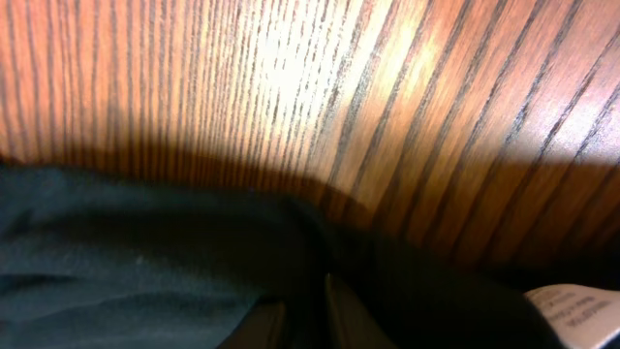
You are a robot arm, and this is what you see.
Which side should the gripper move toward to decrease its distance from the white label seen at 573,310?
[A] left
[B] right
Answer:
[B]
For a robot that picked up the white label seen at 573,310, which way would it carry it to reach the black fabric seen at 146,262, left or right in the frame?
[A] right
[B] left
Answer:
[B]
